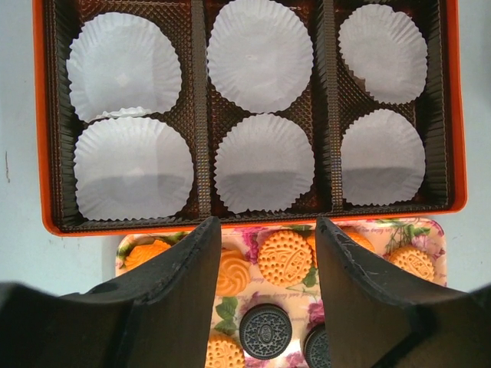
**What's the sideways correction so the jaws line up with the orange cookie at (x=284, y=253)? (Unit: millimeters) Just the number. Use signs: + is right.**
+13

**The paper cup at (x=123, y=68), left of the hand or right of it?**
left

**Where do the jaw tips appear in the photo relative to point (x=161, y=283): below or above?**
above

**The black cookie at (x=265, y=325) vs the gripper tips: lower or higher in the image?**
lower

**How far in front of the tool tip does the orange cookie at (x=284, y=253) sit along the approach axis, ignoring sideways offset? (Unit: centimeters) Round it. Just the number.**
6

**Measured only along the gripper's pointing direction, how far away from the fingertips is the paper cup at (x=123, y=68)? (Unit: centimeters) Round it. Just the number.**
16

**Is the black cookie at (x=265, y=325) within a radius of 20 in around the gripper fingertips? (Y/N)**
Y

